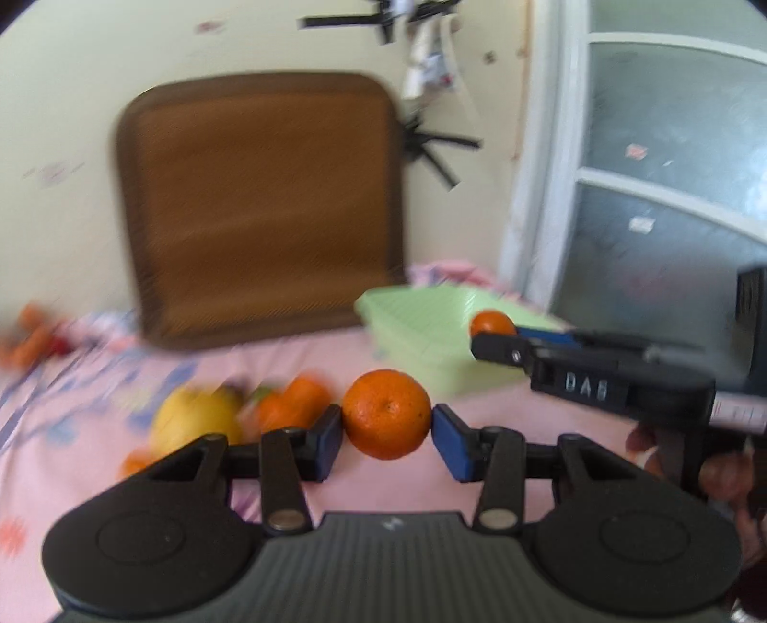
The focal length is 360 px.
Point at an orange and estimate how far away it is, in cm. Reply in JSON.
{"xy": [387, 409], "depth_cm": 14.2}
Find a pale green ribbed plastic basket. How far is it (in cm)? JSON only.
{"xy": [422, 321], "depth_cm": 44.2}
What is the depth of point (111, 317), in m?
0.35
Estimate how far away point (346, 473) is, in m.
0.23
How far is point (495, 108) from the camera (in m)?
0.55
